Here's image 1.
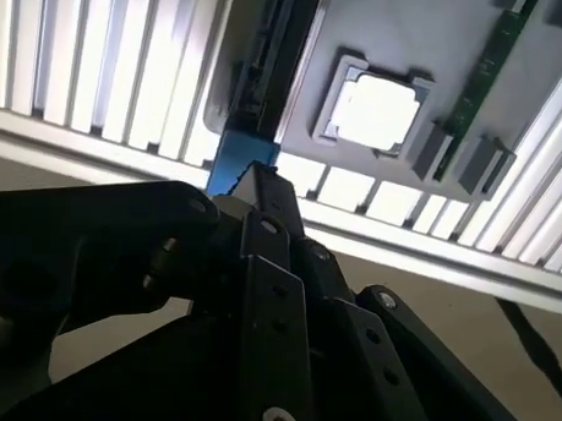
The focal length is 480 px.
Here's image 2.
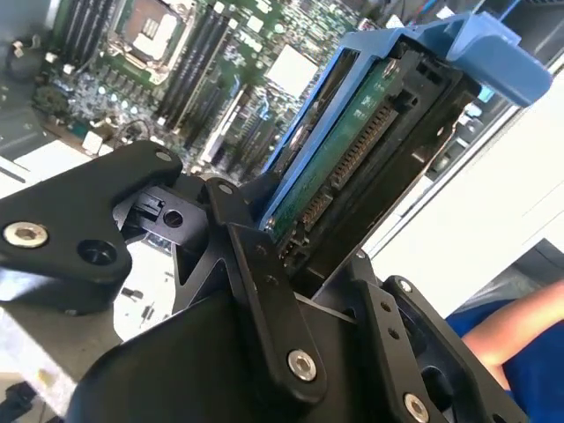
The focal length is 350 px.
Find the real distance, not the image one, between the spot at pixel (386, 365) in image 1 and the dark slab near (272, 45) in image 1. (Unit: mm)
Roughly 111 millimetres.
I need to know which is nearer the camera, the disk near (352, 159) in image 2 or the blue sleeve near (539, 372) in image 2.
The disk.
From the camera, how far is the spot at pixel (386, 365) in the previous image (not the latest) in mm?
Roughly 85 millimetres.
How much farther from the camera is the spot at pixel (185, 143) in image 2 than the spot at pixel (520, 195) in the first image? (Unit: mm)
68 millimetres.
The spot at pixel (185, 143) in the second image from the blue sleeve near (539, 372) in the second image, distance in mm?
Roughly 848 millimetres.
